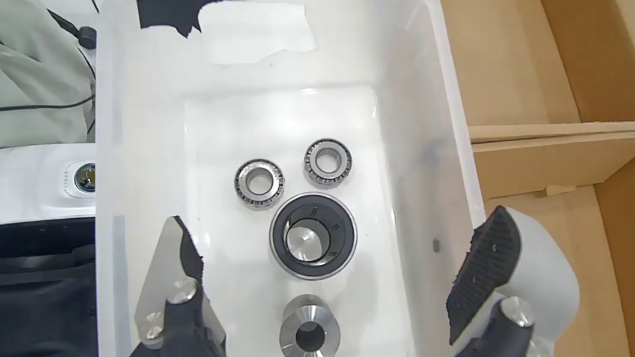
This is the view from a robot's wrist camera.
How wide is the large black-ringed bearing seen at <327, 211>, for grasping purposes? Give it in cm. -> approx. 5.0 cm
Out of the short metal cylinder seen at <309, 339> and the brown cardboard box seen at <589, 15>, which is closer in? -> the short metal cylinder
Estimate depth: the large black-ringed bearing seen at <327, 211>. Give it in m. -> approx. 0.173 m
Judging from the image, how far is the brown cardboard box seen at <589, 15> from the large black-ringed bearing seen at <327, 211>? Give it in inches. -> approx. 12.8 in
